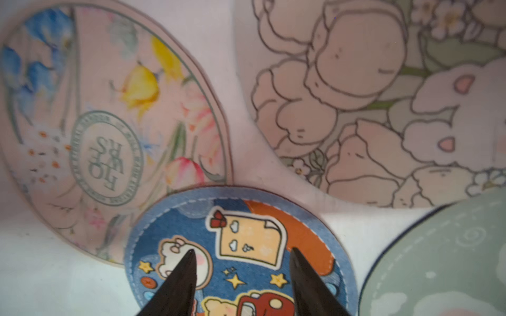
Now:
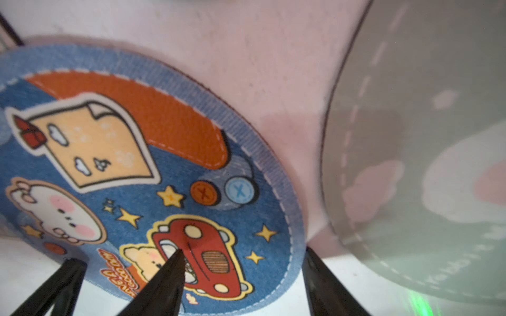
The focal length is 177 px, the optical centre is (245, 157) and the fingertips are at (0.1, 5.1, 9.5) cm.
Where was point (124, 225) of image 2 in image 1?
[226, 284]
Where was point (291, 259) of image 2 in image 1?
out of view
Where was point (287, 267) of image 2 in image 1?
out of view
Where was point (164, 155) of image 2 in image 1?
[291, 257]
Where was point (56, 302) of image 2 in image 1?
out of view
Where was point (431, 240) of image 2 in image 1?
out of view
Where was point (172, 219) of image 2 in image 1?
[267, 291]
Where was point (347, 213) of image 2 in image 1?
[370, 312]
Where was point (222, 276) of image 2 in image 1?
out of view
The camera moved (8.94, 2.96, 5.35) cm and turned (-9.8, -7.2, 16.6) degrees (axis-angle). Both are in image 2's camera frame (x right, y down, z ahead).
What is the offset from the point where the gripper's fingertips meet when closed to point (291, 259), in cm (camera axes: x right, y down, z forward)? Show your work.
Match in image 1: out of view, so can't triangulate
Depth ≈ 9.8 cm
Right of the camera ≈ 2.6 cm
Down from the camera ≈ 5.3 cm
From the fingertips = (right, down, depth) − fingertips = (2.6, 5.3, 9.8) − (0.1, 5.1, 9.5) = (2.5, 0.2, 0.3) cm
Is that point where the fingertips would close? maybe
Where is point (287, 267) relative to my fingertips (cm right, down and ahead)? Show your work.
Match in image 1: out of view, so can't triangulate
Depth ≈ 10.2 cm
Right of the camera ≈ 2.5 cm
Down from the camera ≈ 5.9 cm
From the fingertips = (right, down, depth) − fingertips = (2.5, 5.9, 10.2) − (0.1, 5.1, 9.5) = (2.4, 0.8, 0.7) cm
Is that point where the fingertips would close? maybe
